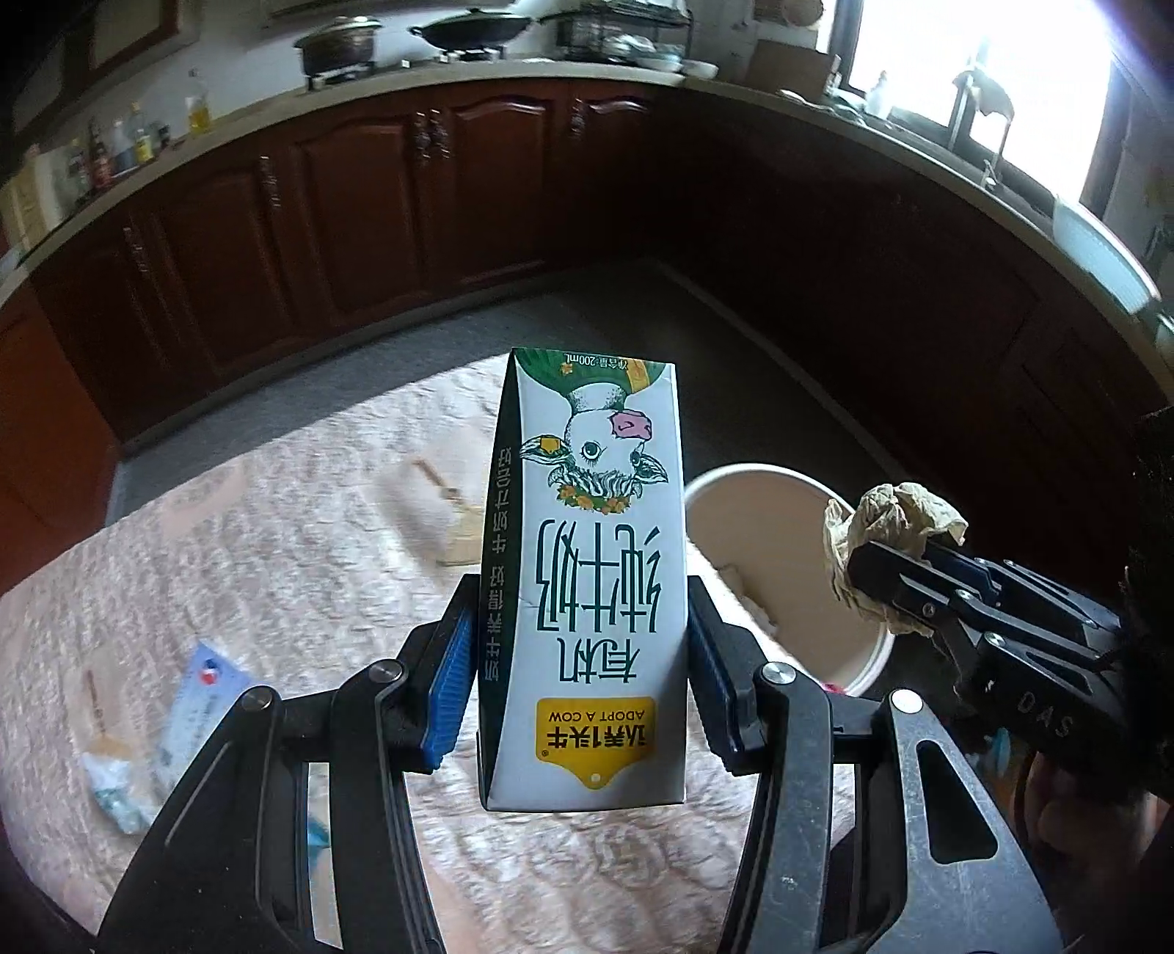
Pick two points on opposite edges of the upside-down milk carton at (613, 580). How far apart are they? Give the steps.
Physical span: about 4.8 cm
Edges: (483, 579), (686, 581)
Span in pixels = sqrt((686 - 483)^2 + (581 - 579)^2) = 203 px
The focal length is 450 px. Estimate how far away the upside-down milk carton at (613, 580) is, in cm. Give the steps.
Distance = focal length * physical span / span in pixels = 450 * 4.8 / 203 = 10.6 cm
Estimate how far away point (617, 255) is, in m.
1.500
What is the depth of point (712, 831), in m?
0.161
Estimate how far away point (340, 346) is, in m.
1.181
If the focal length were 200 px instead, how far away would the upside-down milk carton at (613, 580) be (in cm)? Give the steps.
Distance = focal length * physical span / span in pixels = 200 * 4.8 / 203 = 4.7 cm
